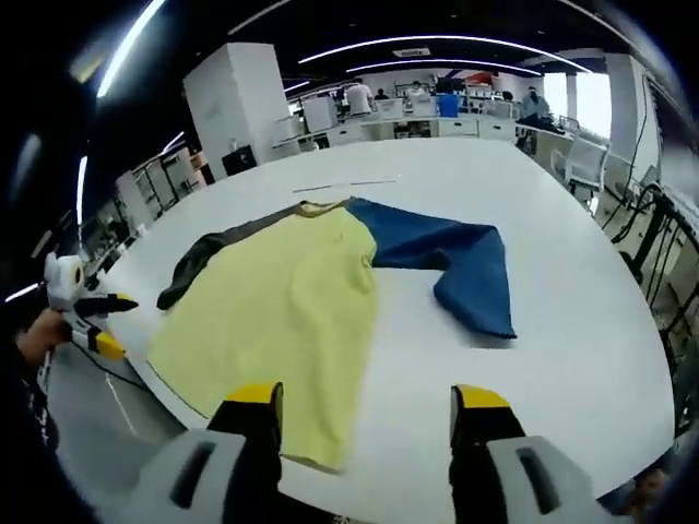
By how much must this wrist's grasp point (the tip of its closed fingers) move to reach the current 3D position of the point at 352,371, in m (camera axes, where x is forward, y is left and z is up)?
(0.062, 0.019, -0.025)

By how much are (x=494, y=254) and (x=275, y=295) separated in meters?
0.279

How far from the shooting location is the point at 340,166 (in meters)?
0.700

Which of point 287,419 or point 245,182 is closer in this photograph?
point 287,419

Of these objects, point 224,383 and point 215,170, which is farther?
point 215,170

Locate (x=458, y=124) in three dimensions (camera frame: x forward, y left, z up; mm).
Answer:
(1693, -922, 1478)

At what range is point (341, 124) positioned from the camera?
2.104m

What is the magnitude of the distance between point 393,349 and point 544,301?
0.177m

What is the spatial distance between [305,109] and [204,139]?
62.47 inches

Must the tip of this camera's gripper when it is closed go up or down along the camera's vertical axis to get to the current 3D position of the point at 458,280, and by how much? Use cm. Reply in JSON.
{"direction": "up", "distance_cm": 5.5}

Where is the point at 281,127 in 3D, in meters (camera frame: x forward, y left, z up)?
(2.115, 0.927, 1.761)

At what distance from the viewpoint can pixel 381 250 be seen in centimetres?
30.0

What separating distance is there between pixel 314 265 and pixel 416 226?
6.20 inches

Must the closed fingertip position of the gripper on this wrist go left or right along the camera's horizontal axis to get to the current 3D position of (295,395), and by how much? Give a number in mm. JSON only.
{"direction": "left", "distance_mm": 70}

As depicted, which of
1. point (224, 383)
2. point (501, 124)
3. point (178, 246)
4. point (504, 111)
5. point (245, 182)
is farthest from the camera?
point (504, 111)

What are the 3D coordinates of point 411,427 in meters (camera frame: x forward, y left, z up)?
(0.146, -0.038, -0.112)

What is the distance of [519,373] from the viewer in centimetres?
15.1

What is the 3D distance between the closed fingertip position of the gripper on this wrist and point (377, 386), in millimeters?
60

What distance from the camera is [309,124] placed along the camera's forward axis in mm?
2055

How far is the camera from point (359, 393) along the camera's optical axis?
175 millimetres

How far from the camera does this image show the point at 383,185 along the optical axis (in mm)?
498

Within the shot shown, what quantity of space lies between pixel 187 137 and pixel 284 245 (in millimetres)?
3669

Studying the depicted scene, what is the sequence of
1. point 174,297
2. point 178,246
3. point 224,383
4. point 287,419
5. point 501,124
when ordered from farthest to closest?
point 501,124 > point 178,246 > point 174,297 > point 224,383 > point 287,419

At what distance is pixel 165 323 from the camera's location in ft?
0.959

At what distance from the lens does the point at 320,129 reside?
6.874ft

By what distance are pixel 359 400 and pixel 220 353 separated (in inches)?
7.03

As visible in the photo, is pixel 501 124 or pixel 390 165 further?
pixel 501 124
